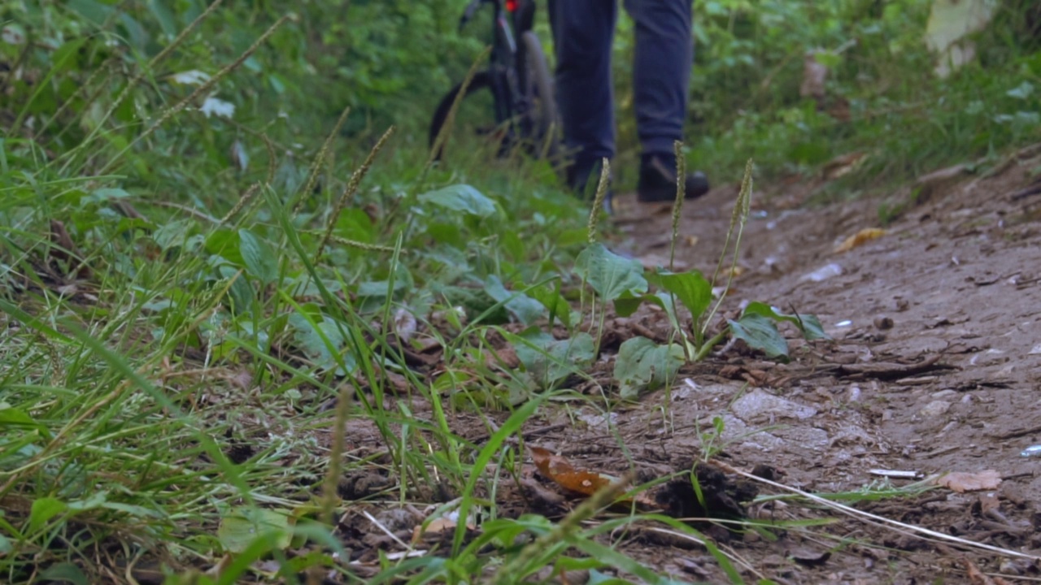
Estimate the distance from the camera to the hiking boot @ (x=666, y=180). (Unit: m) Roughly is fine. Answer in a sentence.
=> The camera is 4.0 meters from the hiking boot @ (x=666, y=180).
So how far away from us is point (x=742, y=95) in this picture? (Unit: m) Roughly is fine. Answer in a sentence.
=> The depth is 7.0 meters.
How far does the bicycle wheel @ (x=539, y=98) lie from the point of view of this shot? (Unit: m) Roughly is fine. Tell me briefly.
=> Maybe 4.9 meters.
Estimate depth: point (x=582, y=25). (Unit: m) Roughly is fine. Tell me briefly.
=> Estimated at 4.1 meters.
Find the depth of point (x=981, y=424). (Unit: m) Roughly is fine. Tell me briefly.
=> 1.9 meters from the camera.
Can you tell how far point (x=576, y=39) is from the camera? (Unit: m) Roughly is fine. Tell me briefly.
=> 4.1 meters.
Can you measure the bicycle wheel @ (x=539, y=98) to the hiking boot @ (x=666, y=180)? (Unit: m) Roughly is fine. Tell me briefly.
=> Around 1.0 meters, point to point.
